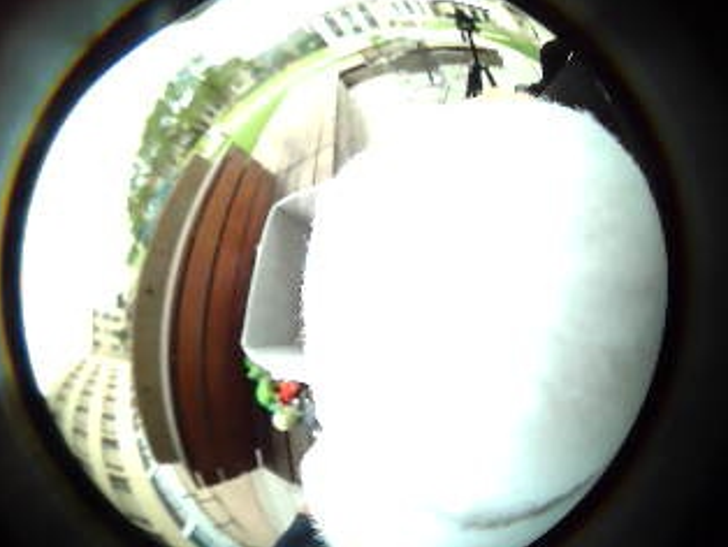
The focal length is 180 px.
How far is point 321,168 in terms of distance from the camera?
3.865ft

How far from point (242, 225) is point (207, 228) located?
26.1cm

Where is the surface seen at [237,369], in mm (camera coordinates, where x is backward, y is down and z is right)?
(-817, 601, -707)

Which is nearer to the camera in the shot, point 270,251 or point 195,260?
point 270,251

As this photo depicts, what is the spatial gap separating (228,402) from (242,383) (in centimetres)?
14.7

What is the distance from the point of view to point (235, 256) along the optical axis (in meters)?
0.966

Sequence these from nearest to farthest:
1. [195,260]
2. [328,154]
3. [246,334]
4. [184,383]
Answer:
[246,334] < [184,383] < [195,260] < [328,154]

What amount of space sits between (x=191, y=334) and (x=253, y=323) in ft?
2.476

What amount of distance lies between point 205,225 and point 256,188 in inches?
22.77

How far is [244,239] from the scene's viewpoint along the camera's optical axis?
104.5cm

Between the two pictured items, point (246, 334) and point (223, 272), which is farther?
point (223, 272)

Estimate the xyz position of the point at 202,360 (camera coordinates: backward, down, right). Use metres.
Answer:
(-0.659, 0.506, -0.827)

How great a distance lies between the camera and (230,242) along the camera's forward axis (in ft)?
3.115

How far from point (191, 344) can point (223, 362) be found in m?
0.218

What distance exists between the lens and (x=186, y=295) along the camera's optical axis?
2.166 feet

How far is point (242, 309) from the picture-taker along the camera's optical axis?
37.10 inches

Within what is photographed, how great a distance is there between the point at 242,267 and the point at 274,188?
81.9 centimetres

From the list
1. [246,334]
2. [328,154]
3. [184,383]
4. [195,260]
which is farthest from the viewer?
[328,154]

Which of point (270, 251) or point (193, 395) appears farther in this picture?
point (193, 395)

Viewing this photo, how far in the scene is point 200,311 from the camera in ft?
2.344

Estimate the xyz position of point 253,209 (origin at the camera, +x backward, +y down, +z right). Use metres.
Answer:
(-1.148, -0.493, -0.827)

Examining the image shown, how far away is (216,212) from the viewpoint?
0.882 meters

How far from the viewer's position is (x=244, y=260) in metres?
1.020
